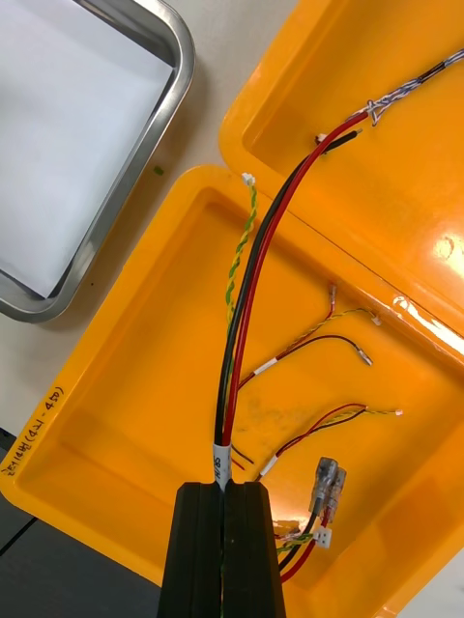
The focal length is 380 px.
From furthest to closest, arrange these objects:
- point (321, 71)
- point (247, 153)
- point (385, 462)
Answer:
point (385, 462) > point (321, 71) > point (247, 153)

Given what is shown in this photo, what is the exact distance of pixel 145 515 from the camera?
1.159 feet

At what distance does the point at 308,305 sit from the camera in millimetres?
328

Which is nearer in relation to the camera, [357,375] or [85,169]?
[85,169]

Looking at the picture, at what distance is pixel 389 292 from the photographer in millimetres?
259

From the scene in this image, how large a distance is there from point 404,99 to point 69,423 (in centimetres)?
39.7

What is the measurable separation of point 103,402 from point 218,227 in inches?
7.50

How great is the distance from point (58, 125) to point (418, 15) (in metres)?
0.283

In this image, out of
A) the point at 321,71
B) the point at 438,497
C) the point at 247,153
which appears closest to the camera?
the point at 247,153

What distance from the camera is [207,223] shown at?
31.5 centimetres

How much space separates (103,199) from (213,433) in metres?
0.228

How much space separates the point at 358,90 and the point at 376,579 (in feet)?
1.352

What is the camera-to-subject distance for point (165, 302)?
331mm

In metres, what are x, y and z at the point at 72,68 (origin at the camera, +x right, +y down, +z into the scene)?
(-0.116, -0.185, 0.289)

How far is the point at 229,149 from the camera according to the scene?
0.240 metres

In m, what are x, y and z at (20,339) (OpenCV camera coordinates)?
(-0.184, 0.028, 0.344)

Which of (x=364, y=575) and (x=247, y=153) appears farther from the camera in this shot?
(x=364, y=575)

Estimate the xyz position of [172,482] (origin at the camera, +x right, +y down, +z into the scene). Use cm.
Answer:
(-5.0, 16.9, 36.9)

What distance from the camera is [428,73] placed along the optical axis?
0.919 feet

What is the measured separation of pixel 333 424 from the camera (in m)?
0.345

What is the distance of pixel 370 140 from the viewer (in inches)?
11.69

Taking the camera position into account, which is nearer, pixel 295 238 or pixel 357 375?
pixel 295 238

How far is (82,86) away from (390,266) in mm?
266
